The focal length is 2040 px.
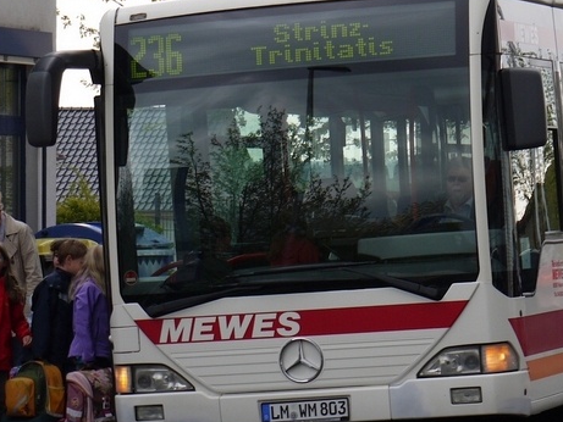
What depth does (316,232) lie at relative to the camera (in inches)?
503

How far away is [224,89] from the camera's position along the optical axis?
42.8ft

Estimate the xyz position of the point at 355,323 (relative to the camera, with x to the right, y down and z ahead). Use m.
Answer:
(0.46, 0.70, 12.59)

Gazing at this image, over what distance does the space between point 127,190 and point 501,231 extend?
2.45 metres

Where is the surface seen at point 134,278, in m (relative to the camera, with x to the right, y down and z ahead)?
(-0.94, 0.44, 13.19)

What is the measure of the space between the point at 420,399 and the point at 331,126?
1.80 metres

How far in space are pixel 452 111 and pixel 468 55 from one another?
369 millimetres

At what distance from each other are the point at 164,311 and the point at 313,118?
5.08ft

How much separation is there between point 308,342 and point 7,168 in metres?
11.3

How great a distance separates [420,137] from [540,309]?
55.7 inches

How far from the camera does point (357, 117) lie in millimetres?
12754

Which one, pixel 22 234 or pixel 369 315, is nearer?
pixel 369 315

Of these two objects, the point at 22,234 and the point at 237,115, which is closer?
the point at 237,115

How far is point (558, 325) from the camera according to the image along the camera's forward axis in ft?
44.1

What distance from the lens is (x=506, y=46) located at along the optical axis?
13.0 m

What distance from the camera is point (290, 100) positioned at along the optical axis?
42.5 ft

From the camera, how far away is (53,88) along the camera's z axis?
41.8 feet

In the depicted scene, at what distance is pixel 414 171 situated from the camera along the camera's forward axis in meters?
12.6

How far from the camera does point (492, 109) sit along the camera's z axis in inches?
497

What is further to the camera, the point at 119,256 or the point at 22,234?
the point at 22,234

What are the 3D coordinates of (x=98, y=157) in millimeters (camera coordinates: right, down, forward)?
(-1178, -342, 13233)
